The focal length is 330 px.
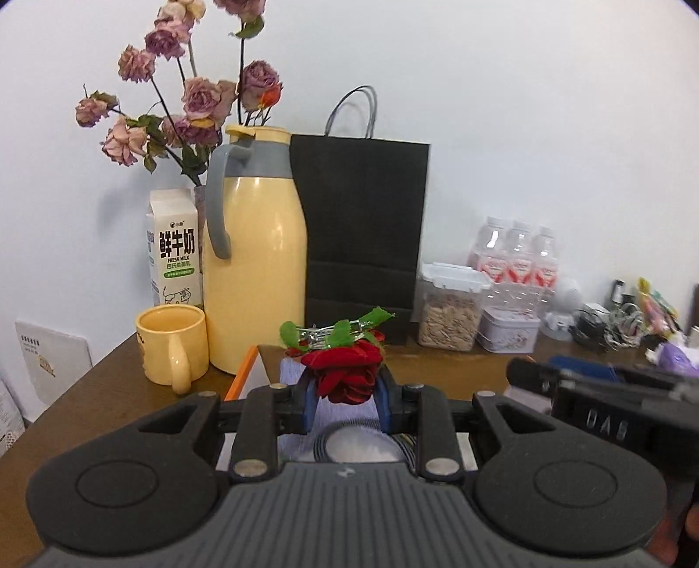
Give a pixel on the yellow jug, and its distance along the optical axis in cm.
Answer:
[258, 262], 37.2 cm

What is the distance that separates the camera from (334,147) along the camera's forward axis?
48.1cm

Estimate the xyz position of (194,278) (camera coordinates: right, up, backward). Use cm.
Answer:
(-24.7, 0.9, -48.2)

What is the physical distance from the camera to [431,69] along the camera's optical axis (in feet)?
1.72

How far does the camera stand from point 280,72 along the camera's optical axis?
527mm

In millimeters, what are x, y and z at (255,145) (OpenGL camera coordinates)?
(-111, 164, -355)

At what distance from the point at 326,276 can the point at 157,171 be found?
0.44 m

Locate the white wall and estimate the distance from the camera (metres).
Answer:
(525, 130), 0.550 metres

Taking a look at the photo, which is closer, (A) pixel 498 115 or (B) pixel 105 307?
(A) pixel 498 115

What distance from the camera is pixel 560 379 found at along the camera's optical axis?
11.9 centimetres

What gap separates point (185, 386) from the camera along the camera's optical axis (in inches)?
12.76

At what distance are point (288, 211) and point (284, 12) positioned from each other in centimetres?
47.6

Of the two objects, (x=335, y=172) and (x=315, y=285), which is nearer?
(x=335, y=172)

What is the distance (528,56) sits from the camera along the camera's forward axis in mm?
497

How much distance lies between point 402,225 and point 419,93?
0.28 meters

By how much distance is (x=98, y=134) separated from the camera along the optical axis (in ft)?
1.79

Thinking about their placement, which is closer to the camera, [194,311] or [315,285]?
[194,311]

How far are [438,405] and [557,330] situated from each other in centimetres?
68.1

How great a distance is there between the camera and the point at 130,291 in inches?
25.48
